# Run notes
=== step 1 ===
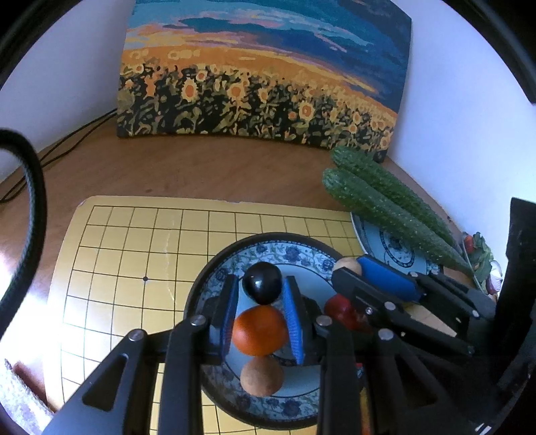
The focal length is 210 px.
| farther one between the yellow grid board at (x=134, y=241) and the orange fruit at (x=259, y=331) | The yellow grid board. |
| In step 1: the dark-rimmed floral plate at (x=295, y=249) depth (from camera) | 0.168 m. |
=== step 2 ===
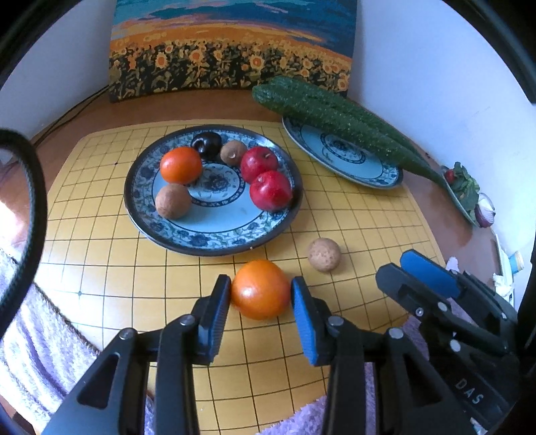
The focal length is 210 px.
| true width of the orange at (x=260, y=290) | 0.032 m. |
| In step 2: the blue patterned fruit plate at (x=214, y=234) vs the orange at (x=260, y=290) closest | The orange. |
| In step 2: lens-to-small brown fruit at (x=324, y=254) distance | 0.132 m. |
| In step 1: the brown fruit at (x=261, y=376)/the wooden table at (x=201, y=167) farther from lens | The wooden table. |
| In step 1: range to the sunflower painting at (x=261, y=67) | 0.217 m. |
